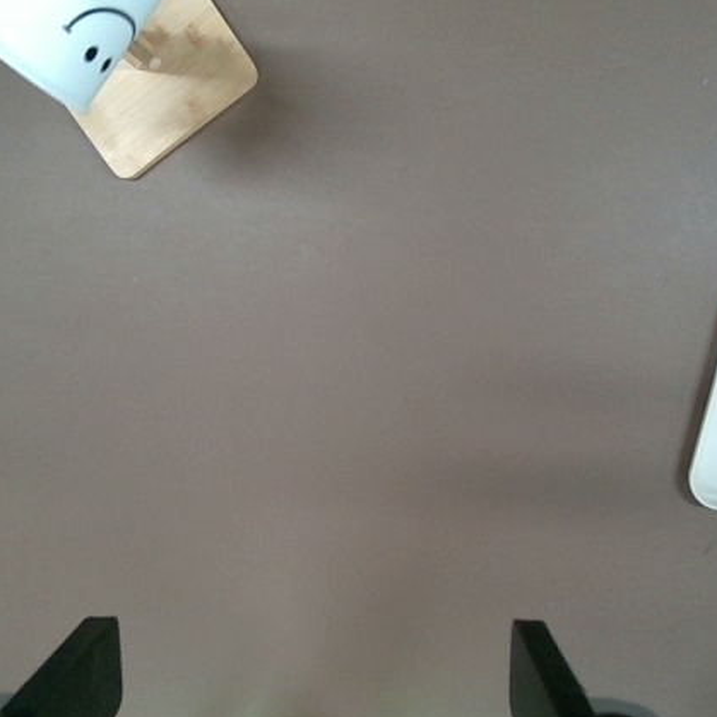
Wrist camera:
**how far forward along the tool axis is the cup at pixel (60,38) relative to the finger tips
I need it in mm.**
190 mm.

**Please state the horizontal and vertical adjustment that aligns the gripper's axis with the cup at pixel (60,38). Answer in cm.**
Left 14.1 cm, then up 23.2 cm.

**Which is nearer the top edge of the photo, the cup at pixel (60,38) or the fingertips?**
The cup at pixel (60,38).

